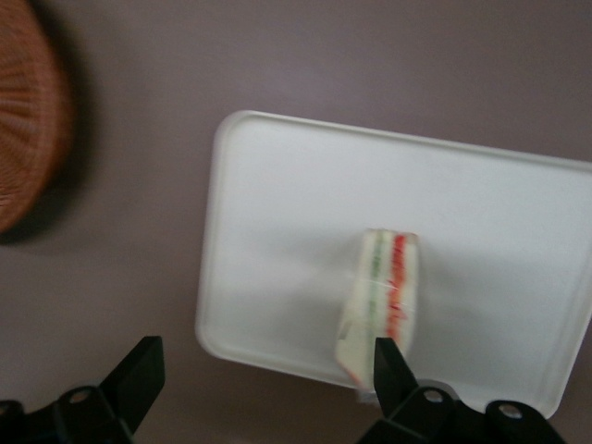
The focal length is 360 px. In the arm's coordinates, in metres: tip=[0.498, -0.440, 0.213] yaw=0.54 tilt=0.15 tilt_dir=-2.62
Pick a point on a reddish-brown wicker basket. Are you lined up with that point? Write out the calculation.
Reddish-brown wicker basket: at (42, 106)
Spot straight below the gripper: (315, 245)
Offset right in the image: about -0.236 m
Offset up in the image: about 0.136 m
Image right, in the arm's axes = (cos(yaw), sin(yaw)) = (cos(0.54), sin(0.54)) = (0.858, 0.514)
Image up, in the arm's axes = (-sin(yaw), cos(yaw)) = (-0.514, 0.858)
Move = offset right * image right + offset up * image up = -0.236 * (0.858, 0.514) + 0.136 * (-0.514, 0.858) = (-0.272, -0.005) m
Goal = tip + move = (0.498, -0.440) + (-0.272, -0.005) = (0.226, -0.445) m
Length of the move = sqrt((-0.272)^2 + (-0.005)^2) = 0.272 m
Lined up (within 0.02 m)? 0.272 >= 0.02, so no
